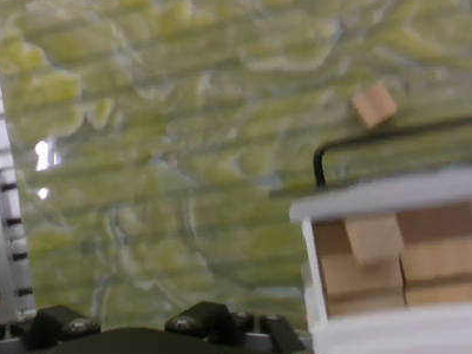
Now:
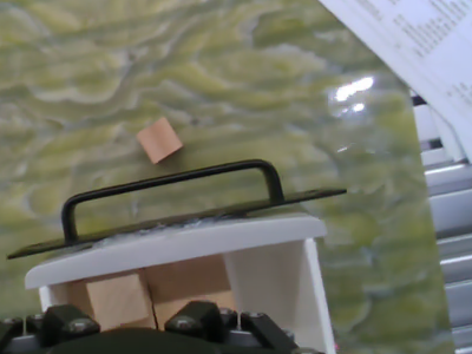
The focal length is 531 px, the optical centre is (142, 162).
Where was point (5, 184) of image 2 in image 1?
[218, 146]
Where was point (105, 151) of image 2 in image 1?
[314, 116]
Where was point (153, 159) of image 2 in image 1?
[369, 123]
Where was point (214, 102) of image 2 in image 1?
[428, 66]
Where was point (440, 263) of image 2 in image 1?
out of view
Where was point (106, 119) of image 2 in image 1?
[316, 86]
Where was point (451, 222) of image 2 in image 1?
out of view
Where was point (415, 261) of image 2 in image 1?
out of view
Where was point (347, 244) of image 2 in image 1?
out of view
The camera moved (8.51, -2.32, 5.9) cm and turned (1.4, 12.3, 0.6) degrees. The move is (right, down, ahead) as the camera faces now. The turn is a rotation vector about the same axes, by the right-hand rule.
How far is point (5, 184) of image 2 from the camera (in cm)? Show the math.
Match in image 1: (218, 146)
Lens distortion: small
With the camera's turn undone = (218, 146) rotated by (-1.4, -12.3, -0.6) degrees = (103, 159)
Parallax in x = 103 - 5 = 98 px
Pixels from centre = 103 - 142 = -39 px
Depth = (focal length * move right - pixels from centre * move ahead) / parallax = (531 * 8.51 - (-39) * 5.9) / 98 = (4518.81 - (-230.1)) / 98 = 4748.91 / 98 = 48.5 cm
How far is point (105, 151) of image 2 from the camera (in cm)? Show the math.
Match in image 1: (314, 116)
Lens distortion: small
With the camera's turn undone = (314, 116) rotated by (-1.4, -12.3, -0.6) degrees = (194, 130)
Parallax in x = 194 - 105 = 89 px
Pixels from centre = 194 - 142 = 52 px
Depth = (focal length * move right - pixels from centre * move ahead) / parallax = (531 * 8.51 - 52 * 5.9) / 89 = (4518.81 - 306.8) / 89 = 4212.01 / 89 = 47.3 cm
